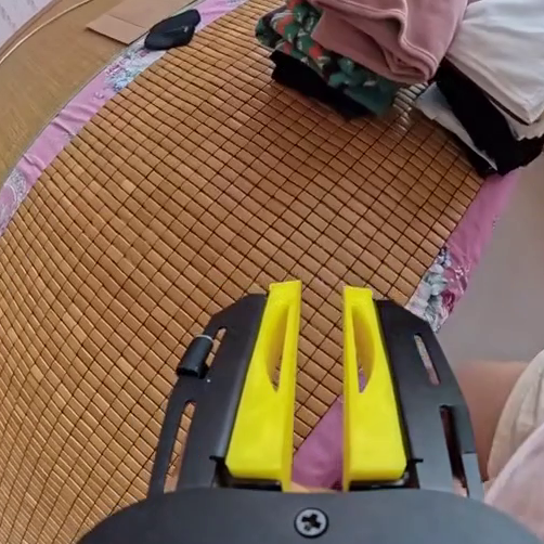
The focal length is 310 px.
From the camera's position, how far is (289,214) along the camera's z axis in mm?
579

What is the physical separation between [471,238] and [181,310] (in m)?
0.597

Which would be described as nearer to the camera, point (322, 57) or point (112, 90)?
point (322, 57)

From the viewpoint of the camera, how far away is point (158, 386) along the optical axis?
0.527 metres

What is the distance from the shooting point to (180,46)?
71.7cm

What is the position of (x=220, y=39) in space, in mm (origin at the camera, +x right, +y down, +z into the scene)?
(-167, -639, 712)

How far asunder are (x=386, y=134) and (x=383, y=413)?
671 mm

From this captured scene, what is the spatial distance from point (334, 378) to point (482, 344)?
0.910 meters

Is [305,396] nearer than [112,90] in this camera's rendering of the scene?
Yes

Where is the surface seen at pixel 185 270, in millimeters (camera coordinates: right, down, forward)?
(-163, -3, 570)

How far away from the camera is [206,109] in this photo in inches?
25.63

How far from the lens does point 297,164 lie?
1.976 feet

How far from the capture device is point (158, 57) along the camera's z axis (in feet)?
2.342

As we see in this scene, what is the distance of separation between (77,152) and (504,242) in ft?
5.191

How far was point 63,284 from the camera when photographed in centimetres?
58.5

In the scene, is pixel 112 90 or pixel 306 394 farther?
pixel 112 90

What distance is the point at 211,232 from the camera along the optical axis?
583 millimetres

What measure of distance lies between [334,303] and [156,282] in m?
0.335

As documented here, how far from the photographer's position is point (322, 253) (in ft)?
1.830

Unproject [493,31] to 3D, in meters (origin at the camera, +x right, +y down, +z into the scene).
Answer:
(0.376, -0.447, 0.353)

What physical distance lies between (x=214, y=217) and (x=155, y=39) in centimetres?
63.2
